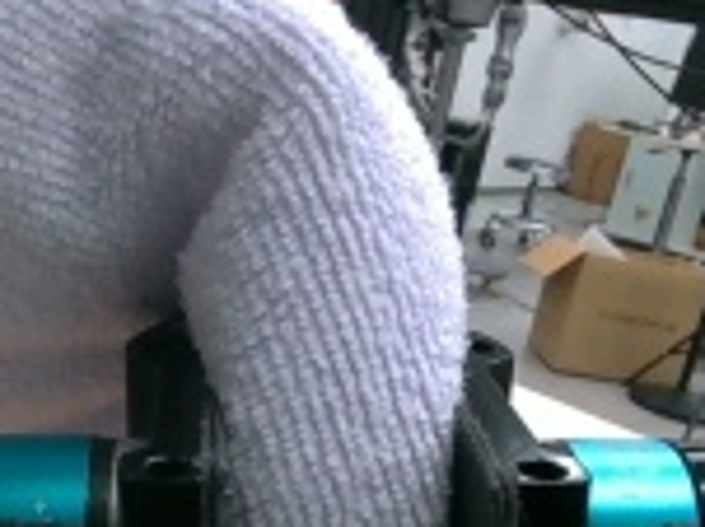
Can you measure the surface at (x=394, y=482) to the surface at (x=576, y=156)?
4.88 m.
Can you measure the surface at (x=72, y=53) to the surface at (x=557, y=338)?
3.12 m.
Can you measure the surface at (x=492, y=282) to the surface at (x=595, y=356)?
0.89 m.
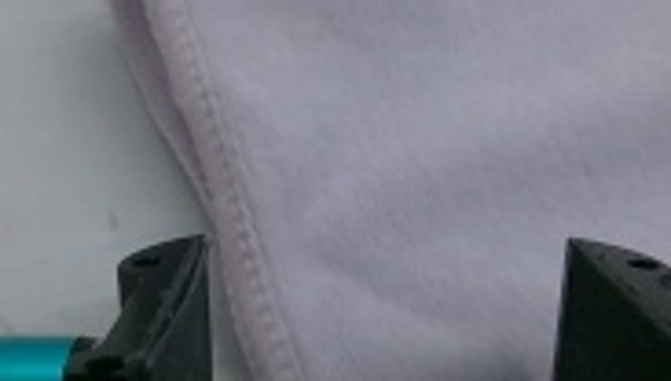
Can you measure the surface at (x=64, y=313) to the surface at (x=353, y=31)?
0.07 m.
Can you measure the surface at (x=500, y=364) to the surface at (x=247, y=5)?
0.07 m.
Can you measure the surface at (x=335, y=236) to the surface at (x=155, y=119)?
0.05 m.
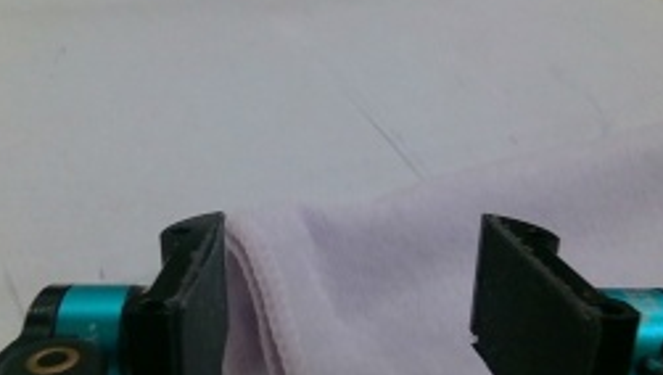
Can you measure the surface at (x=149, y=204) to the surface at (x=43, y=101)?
0.06 m.
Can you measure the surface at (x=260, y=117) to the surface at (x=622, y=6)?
0.32 m.
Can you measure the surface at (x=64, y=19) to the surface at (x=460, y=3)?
0.22 m.
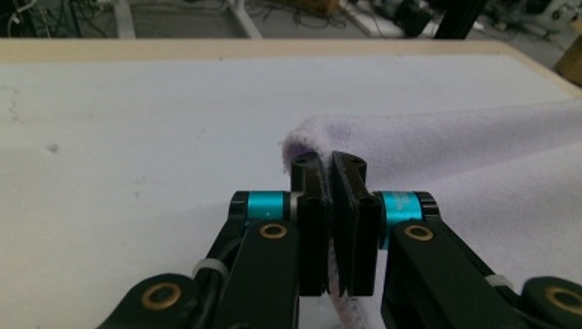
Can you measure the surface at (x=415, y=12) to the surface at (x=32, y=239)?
2.34 m.
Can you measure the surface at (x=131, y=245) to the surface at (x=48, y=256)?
0.03 m.
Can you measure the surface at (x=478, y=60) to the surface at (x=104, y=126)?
0.42 m.
